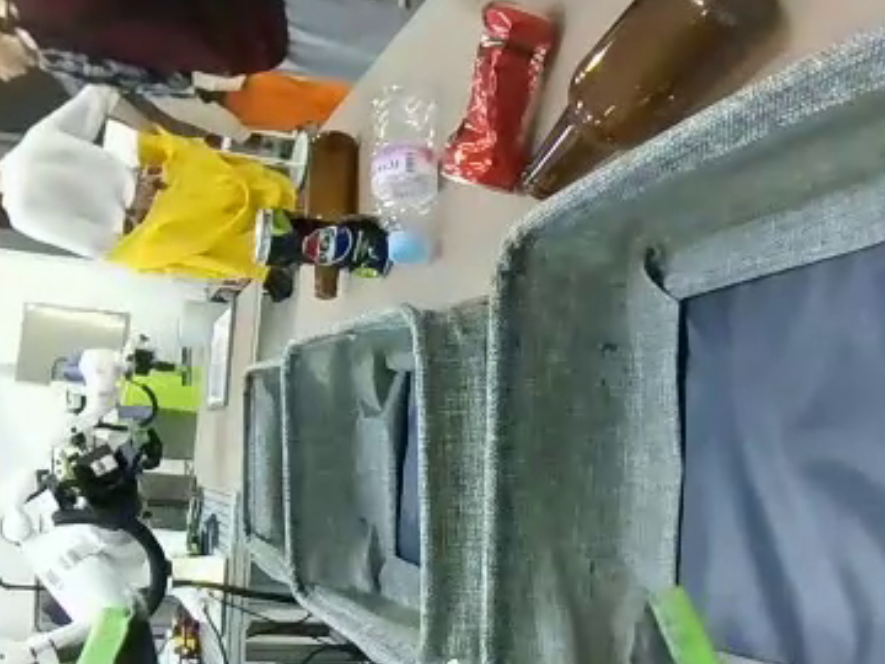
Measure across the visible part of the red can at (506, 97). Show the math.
True span ≈ 4.6 cm
Edges: (469, 87), (536, 105)
Span in pixels = √((536 - 469)² + (105 - 87)²) = 69 px
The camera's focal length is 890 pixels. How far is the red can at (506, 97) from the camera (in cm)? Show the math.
Distance = focal length · true span / span in pixels = 890 · 4.6 / 69 = 59.3 cm
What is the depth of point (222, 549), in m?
2.43
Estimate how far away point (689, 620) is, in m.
0.12
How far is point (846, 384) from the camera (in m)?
0.30
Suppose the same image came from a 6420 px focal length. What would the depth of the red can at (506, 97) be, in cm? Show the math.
Distance = focal length · true span / span in pixels = 6420 · 4.6 / 69 = 428.0 cm
